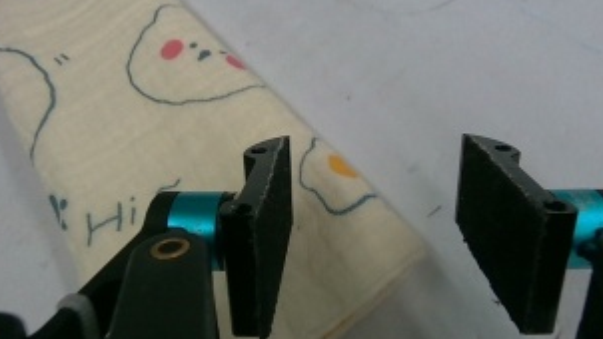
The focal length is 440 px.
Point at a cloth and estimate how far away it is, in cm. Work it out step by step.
Position in the image: (142, 108)
Endpoints: (50, 204), (213, 37)
Apparent size = sqrt((213 - 50)^2 + (204 - 37)^2) = 233 px
Actual size ≈ 7.2 cm
Depth = focal length * actual size / apparent size = 440 * 7.2 / 233 = 13.6 cm
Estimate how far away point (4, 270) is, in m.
0.14
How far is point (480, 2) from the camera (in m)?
0.16
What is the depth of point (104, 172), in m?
0.12
